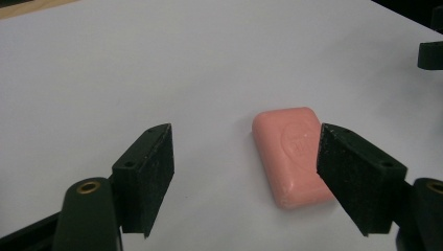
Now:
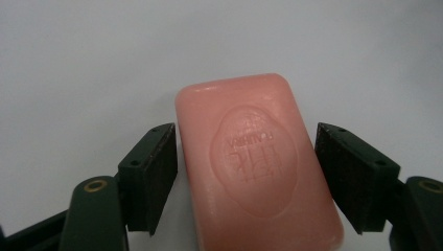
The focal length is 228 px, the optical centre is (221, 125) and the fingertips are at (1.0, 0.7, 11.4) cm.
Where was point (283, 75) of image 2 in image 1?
[310, 108]
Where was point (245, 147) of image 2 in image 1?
[297, 140]
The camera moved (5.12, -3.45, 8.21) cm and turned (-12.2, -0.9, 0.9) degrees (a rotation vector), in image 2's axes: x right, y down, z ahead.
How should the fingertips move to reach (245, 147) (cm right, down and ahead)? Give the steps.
In image 1: (297, 140)
Lens distortion: small
Without the rotation = (297, 140) rotated by (12.2, 0.9, -0.9) degrees = (302, 90)
Disparity in x = 302 - 245 = 57 px
Pixels from centre = 302 - 221 = 81 px
Depth = (focal length * move right - pixels from centre * move ahead) / disparity = (228 * 5.12 - 81 * 8.21) / 57 = (1167.36 - 665.01) / 57 = 502.35 / 57 = 8.8 cm
Right of the camera = (x - centre x) * depth / focal length = (245 - 221) * 8.8 / 228 = 0.9 cm
Down from the camera = (y - centre y) * depth / focal length = (147 - 125) * 8.8 / 228 = 0.8 cm
Offset = (right, down, depth) - fingertips = (0.9, 0.8, 8.8) - (1.0, 0.7, 11.4) = (-0.1, 0.1, -2.6) cm
Would the fingertips close on that exact spot? yes
